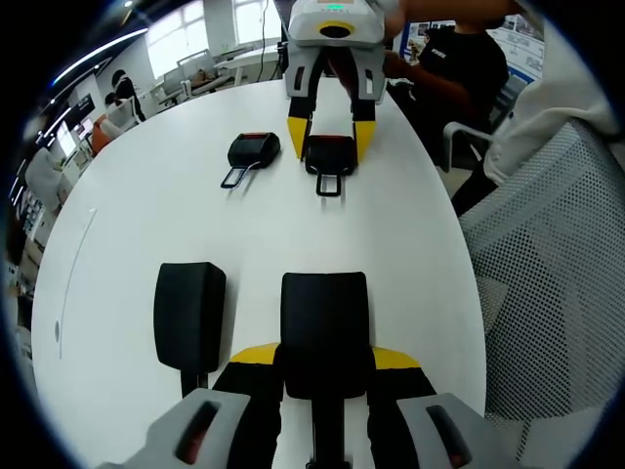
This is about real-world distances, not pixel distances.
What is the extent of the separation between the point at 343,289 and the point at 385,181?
13.8cm

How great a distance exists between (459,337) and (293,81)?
27.2 centimetres

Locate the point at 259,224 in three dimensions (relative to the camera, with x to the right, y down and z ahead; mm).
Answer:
(-54, -21, 172)

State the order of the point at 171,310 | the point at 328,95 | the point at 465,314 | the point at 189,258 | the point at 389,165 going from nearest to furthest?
the point at 171,310 → the point at 465,314 → the point at 189,258 → the point at 389,165 → the point at 328,95

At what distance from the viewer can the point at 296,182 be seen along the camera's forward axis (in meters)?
0.20

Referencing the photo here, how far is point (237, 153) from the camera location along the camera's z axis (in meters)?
0.19

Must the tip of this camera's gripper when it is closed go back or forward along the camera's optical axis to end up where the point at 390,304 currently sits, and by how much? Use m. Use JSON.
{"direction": "forward", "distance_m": 0.023}

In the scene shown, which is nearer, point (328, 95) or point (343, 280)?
point (343, 280)

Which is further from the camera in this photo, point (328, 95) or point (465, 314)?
point (328, 95)

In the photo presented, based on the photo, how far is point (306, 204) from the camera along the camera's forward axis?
0.18m

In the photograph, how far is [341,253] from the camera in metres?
0.16

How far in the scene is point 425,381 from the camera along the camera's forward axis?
0.226 feet

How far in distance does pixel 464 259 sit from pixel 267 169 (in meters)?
0.22

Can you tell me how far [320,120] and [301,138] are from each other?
110mm

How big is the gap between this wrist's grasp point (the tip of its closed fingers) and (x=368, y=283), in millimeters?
54

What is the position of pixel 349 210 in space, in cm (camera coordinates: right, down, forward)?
(2.4, -3.3, 17.9)

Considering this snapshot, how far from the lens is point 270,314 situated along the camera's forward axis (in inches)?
5.32

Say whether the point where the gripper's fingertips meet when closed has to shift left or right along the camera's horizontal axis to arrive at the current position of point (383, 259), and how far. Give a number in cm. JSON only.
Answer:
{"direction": "right", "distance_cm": 4.4}

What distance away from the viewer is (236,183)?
0.606ft

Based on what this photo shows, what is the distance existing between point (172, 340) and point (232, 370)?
0.201 feet

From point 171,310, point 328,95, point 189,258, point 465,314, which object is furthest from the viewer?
point 328,95

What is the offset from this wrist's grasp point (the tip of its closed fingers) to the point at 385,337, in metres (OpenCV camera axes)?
(0.039, 0.002, 0.011)

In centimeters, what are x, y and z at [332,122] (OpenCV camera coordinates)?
(1.5, -18.4, 26.3)

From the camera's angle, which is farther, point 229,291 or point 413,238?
point 413,238

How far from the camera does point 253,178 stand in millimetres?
201

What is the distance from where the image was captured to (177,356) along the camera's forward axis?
0.10 m

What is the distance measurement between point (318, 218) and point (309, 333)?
0.330ft
